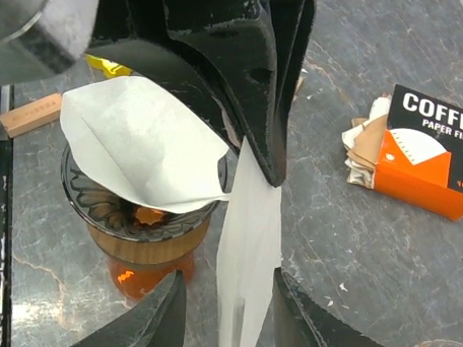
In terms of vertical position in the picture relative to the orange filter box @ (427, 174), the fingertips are further down.
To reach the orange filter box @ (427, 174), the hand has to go right.
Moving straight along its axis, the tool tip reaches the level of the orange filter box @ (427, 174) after 293 millimetres.
